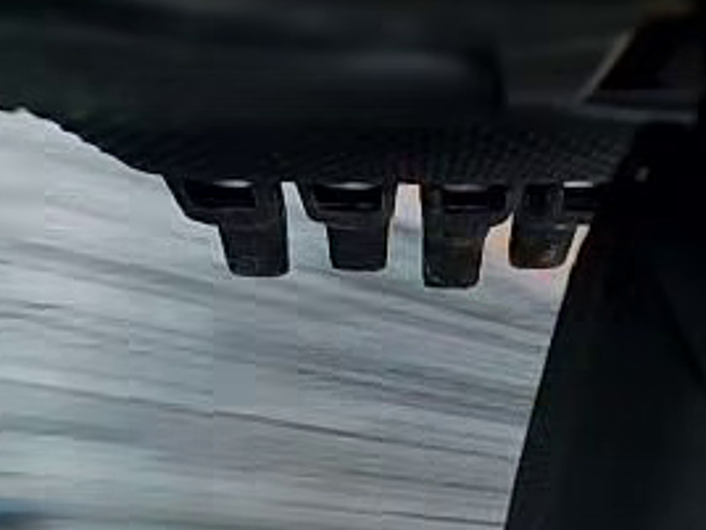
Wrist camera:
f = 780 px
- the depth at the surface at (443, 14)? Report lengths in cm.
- 4.8 cm
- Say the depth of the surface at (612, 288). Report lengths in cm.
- 5.1 cm
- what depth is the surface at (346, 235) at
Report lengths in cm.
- 13.9 cm
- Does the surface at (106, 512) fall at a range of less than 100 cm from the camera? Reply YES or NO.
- YES
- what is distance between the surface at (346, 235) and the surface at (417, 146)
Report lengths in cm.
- 7.4 cm
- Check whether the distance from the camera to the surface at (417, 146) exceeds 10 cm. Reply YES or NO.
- NO
